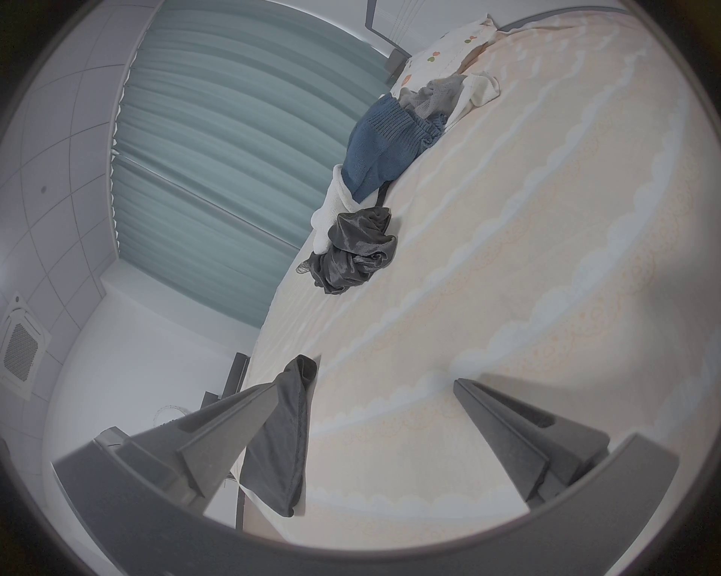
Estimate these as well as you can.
<question>Is the distance from the camera to pixel <285, 295> greater than the distance to pixel <489, 209>?</question>
<answer>Yep</answer>
<question>How far is pixel <391, 300> from me, looking through this camera, in metres? Roughly is fine.</question>
<answer>0.20 metres</answer>
<question>does pixel <448, 340> sit closer to the lens than pixel <194, 281> does</question>
<answer>Yep</answer>
<question>Can you tell how far pixel <225, 375> is from the camera, in metres? Roughly is fine.</question>
<answer>2.20 metres</answer>
<question>In this picture, how far from the camera is pixel <475, 315>, in metres? Roughly is fine.</question>
<answer>0.11 metres</answer>
